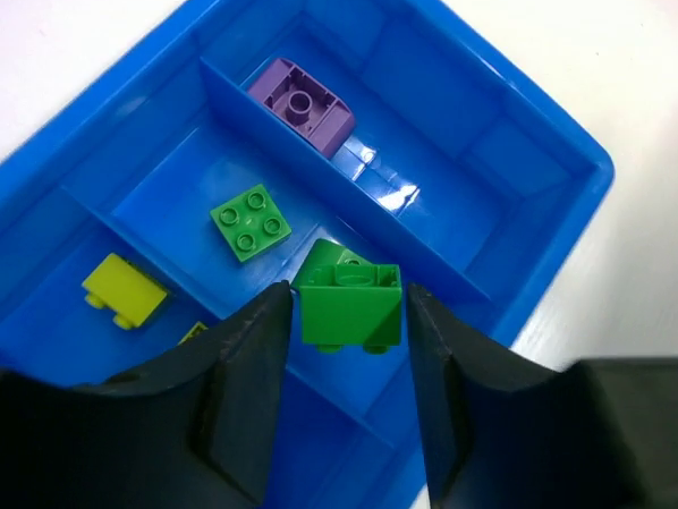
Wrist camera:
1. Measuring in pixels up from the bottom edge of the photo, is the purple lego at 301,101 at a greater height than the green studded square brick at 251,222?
yes
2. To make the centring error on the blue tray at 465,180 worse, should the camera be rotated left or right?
left
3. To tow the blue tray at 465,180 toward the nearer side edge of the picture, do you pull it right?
yes
